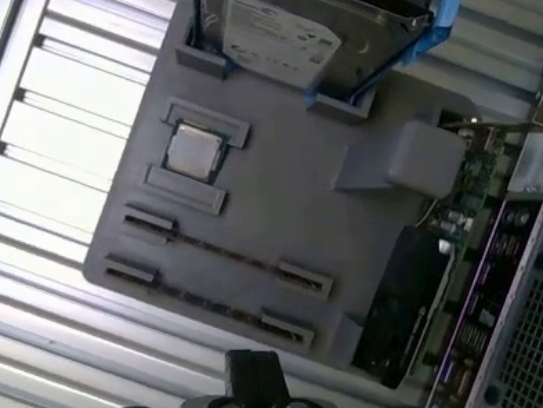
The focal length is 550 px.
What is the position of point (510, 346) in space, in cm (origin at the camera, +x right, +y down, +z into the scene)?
(13.7, 8.2, 33.0)

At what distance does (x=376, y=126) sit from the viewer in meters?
0.383

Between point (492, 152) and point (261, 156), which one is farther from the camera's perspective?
point (261, 156)

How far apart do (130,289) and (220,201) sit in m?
0.085

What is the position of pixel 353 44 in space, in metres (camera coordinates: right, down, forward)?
(0.039, -0.077, 0.268)

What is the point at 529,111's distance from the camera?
1.319 feet

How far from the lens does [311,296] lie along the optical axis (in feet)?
1.180

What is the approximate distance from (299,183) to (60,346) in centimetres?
20.0

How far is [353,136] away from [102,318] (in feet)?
0.699

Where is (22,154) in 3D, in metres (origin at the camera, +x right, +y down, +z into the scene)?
(-0.173, -0.035, 0.363)

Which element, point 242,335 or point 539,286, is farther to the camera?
point 242,335

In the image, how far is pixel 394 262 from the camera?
35.2cm

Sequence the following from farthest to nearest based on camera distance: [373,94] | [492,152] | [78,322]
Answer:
[78,322] > [373,94] > [492,152]

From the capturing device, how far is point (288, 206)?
376mm

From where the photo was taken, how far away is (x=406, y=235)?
13.69 inches

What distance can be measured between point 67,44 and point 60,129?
0.192ft

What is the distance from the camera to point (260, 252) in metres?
0.374

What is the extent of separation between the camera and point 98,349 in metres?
0.369

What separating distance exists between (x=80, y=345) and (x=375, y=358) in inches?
7.74

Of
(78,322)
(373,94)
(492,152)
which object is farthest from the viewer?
(78,322)

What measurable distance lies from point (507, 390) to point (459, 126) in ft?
0.498

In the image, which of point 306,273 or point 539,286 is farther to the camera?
point 306,273

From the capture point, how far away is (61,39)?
1.187 feet
